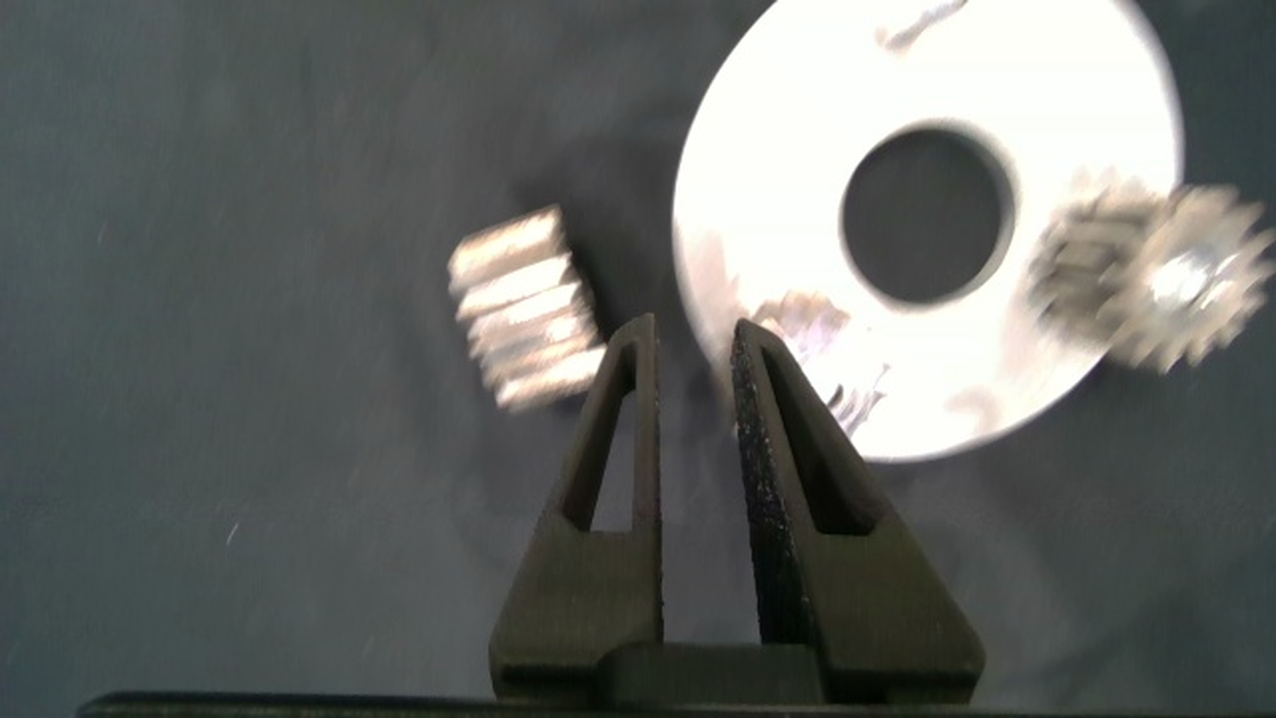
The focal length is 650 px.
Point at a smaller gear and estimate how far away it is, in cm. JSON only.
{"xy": [523, 308], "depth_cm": 16.4}
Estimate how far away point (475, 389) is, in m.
0.188
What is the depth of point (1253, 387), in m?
0.202
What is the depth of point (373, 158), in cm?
17.1
